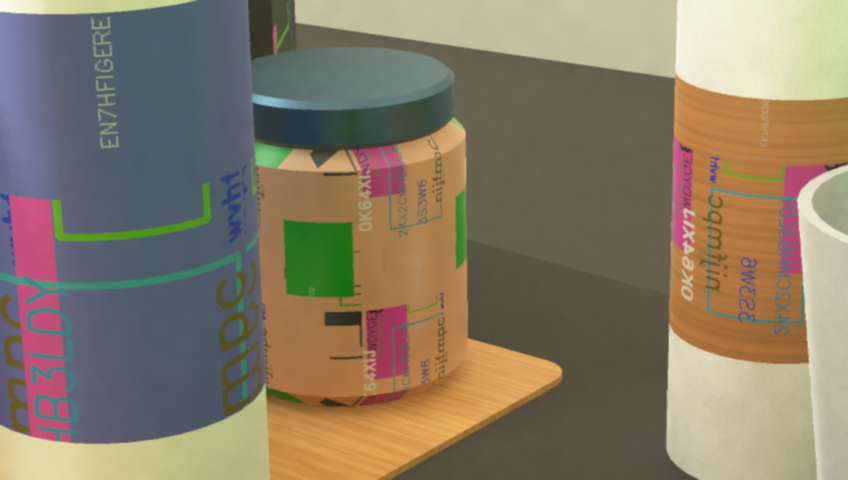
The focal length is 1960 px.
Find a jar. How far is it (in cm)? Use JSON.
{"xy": [359, 224], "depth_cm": 58.5}
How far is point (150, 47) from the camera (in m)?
0.464
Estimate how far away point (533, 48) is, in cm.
392.0
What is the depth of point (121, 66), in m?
0.463
